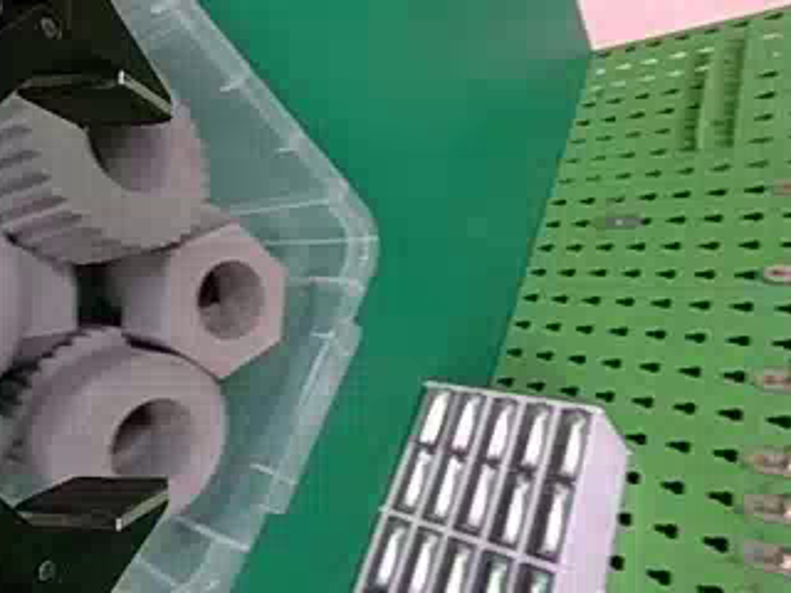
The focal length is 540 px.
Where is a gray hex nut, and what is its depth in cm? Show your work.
Location: (179, 312)
Endpoints: (130, 332), (285, 281)
Apparent size = √((285 - 130)² + (332 - 281)²) = 163 px
Actual size ≈ 9.9 cm
Depth = focal length · actual size / apparent size = 540 · 9.9 / 163 = 32.8 cm
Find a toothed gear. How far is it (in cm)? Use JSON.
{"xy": [92, 193], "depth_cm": 24.4}
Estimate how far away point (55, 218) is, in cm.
23.8
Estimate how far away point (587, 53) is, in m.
1.100
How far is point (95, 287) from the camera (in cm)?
35.6
